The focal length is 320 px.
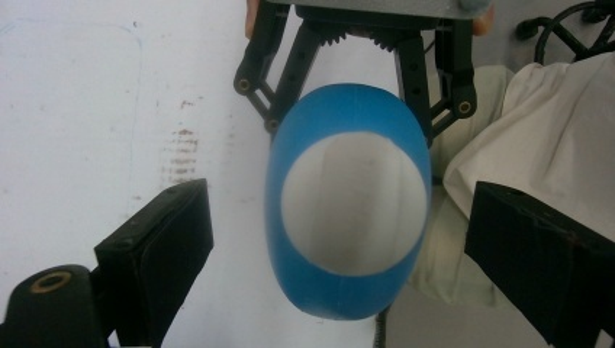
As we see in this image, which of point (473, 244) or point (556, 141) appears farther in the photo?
point (556, 141)

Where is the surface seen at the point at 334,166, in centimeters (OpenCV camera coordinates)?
(0.6, -0.2, 7.3)

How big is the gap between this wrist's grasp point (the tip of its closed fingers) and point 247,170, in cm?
25.8

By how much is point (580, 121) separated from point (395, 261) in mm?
406

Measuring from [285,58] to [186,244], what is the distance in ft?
1.029

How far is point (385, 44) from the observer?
12.8 centimetres

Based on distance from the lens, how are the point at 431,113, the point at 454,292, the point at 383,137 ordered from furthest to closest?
the point at 454,292 → the point at 431,113 → the point at 383,137

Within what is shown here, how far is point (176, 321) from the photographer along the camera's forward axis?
360 mm

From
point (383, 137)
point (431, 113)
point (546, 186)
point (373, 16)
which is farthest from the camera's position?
point (546, 186)

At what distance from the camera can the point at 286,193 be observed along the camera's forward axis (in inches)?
3.05

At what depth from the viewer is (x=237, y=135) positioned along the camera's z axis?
14.16 inches

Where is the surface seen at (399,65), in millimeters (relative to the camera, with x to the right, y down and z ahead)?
(38, -45, 129)

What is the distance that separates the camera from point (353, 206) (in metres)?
0.073

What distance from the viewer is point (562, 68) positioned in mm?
415

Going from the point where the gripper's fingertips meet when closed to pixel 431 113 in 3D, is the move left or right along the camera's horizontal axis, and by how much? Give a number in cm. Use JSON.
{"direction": "right", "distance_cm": 4.5}

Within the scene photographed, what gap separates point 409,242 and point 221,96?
326 millimetres

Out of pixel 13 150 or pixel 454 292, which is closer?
pixel 13 150

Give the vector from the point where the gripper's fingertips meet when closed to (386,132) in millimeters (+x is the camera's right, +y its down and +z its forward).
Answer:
(11, -18, -31)

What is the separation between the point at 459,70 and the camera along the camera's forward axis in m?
0.125

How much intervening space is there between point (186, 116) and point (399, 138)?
0.328m

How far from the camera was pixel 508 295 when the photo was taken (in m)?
0.080

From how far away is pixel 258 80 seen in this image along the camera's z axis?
13.9cm

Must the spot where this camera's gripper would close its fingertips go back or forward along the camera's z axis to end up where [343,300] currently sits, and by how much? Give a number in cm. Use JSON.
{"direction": "back", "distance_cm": 2.2}

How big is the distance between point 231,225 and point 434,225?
0.281m

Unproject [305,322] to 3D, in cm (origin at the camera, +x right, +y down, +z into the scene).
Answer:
(-0.3, 16.7, 35.4)

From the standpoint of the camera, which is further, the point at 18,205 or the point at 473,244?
the point at 18,205

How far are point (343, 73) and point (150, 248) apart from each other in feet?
1.071
